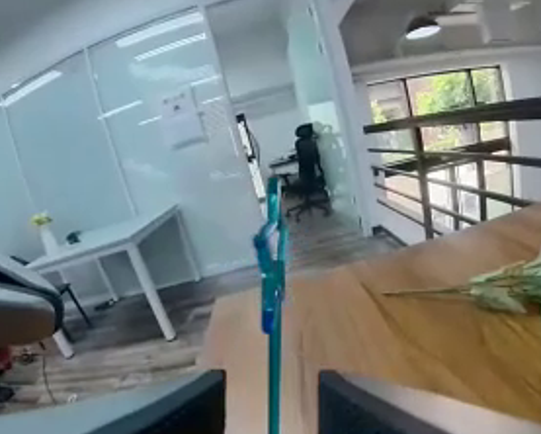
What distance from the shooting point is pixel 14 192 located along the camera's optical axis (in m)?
1.447

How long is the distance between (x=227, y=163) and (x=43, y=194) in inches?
42.84

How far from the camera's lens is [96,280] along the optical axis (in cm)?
160.1

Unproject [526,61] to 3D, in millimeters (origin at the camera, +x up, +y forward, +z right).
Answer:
(1828, 2520, 2897)

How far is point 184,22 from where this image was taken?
4.324 ft

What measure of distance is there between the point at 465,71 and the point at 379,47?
1.398 meters

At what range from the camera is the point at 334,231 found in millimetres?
1787

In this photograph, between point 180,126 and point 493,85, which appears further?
point 493,85

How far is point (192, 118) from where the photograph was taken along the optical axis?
1435mm

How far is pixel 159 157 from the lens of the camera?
146.9 centimetres

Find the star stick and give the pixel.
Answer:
[270,386]

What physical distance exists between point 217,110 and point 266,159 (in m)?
1.266

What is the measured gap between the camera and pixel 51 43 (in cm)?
127.7

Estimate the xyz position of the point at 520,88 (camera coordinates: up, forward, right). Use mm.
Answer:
(1504, 2616, 2825)

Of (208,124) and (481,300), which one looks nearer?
(481,300)

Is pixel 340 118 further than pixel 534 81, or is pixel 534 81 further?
pixel 534 81

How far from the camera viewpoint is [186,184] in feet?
4.966

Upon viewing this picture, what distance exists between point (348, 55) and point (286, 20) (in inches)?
39.65
